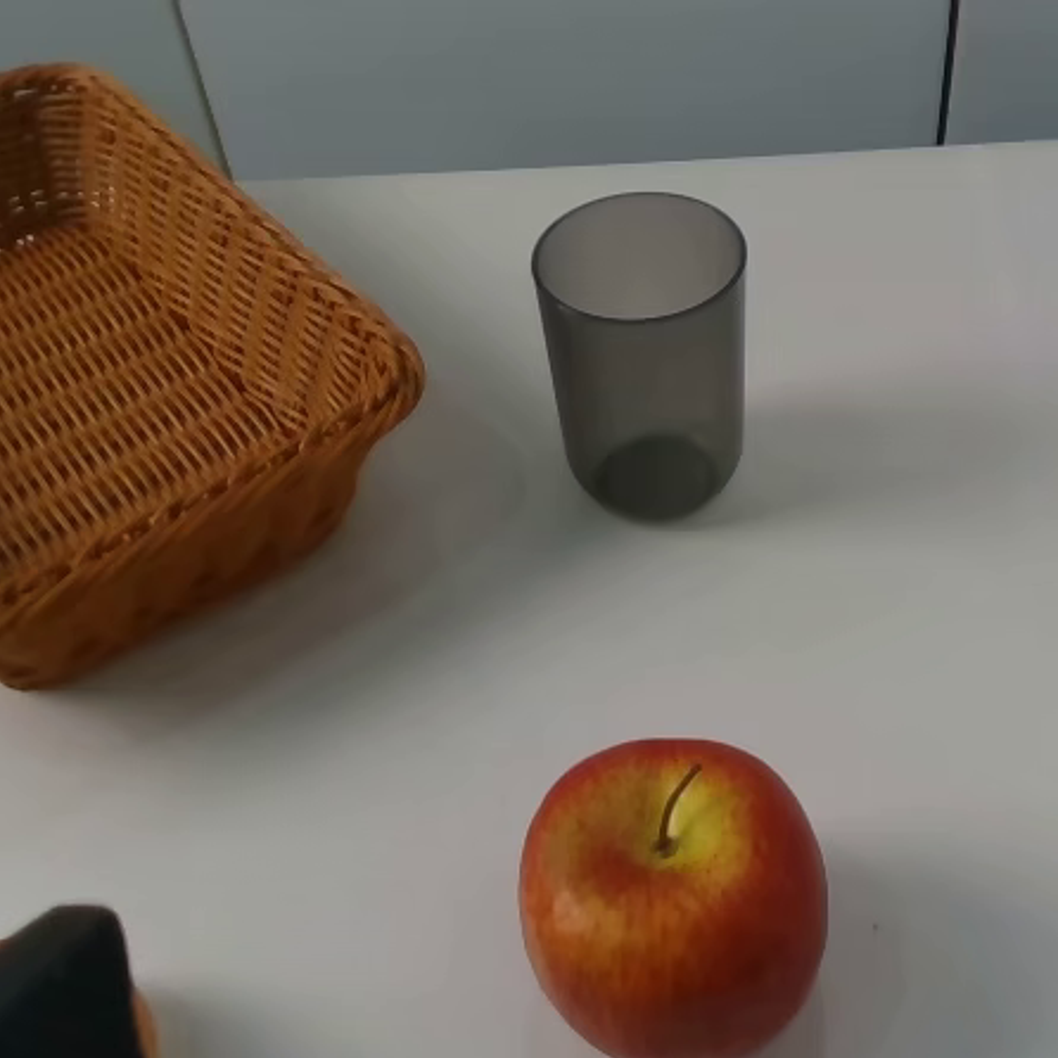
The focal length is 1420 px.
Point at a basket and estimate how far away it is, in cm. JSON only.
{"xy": [103, 404], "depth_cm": 56.0}
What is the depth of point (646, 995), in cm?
33.2
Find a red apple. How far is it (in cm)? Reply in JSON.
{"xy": [670, 897], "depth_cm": 33.6}
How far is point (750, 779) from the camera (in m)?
0.36
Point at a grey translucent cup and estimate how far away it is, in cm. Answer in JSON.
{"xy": [641, 354], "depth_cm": 44.8}
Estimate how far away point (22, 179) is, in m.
0.63
